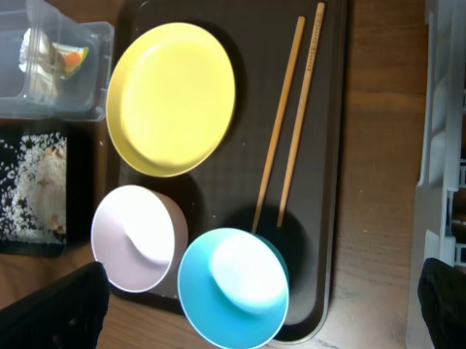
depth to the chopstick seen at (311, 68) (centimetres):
32.5
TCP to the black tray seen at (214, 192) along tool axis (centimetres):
25.2
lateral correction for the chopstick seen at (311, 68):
right
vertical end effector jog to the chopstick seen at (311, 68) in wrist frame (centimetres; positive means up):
3.5
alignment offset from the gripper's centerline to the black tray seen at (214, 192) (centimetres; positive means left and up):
(5.2, -10.1)
